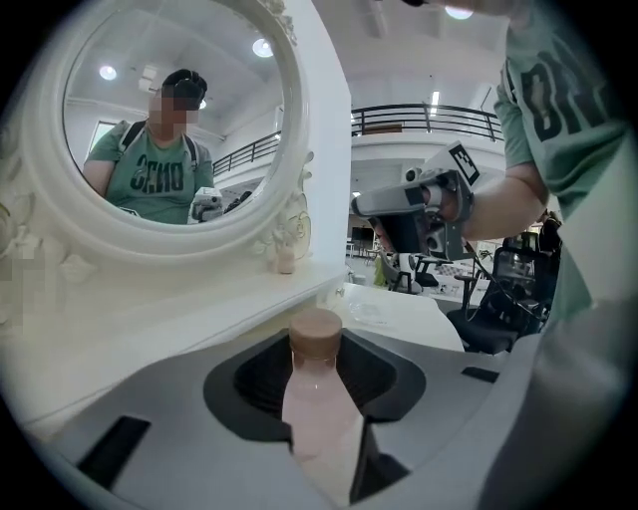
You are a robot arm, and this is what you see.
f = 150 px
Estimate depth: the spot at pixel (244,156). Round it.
Its depth is about 379 centimetres.
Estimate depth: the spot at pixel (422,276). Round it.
Its depth is about 155 centimetres.
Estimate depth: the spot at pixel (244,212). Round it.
Its depth is about 25 centimetres.
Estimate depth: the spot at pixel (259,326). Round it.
Its depth is about 17 centimetres.
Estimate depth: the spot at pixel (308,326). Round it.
Its depth is about 9 centimetres.
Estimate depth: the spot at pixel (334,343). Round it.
Its depth is about 8 centimetres.
